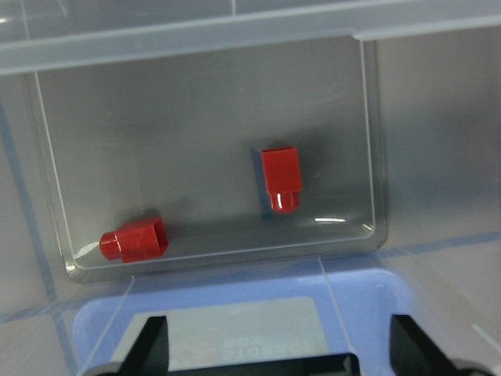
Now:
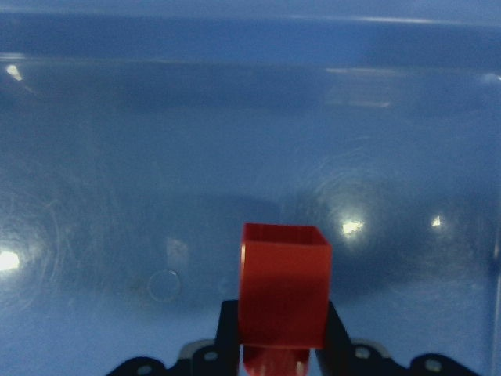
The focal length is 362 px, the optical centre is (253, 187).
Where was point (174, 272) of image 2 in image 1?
out of view
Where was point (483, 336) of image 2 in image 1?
out of view
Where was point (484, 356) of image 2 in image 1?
out of view
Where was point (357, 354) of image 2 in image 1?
on the gripper
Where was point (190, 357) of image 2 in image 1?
on the gripper
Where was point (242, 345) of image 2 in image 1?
moved
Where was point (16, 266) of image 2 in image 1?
out of view
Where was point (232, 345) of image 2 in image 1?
on the gripper
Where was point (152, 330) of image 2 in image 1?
out of view
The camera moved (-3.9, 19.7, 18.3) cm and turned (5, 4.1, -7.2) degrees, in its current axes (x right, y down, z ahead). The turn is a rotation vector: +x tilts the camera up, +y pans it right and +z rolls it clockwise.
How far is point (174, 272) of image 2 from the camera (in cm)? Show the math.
In image 1: out of view, so can't triangulate
Depth ≈ 17.7 cm
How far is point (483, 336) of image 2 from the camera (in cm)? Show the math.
In image 1: out of view, so can't triangulate
Depth ≈ 18.7 cm
